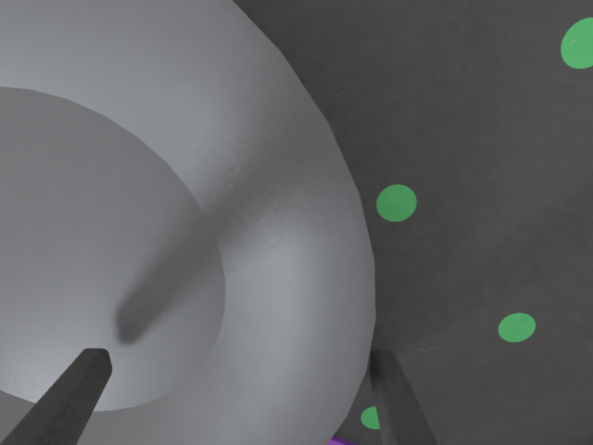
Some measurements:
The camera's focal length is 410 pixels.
If I'm looking through this camera, how far away is the plate at (175, 227)? (in mm) No need to be exact. Answer in JSON. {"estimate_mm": 106}
How far away from the viewer does pixel (35, 230) sit? (in mm) No need to be exact. Answer in JSON. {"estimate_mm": 109}
For this image, determine the depth of pixel (54, 332). (in mm) No need to be exact. Answer in JSON. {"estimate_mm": 122}
Looking at this photo, what's the depth of pixel (147, 435)? (in mm) No need to be exact. Answer in JSON. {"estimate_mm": 130}
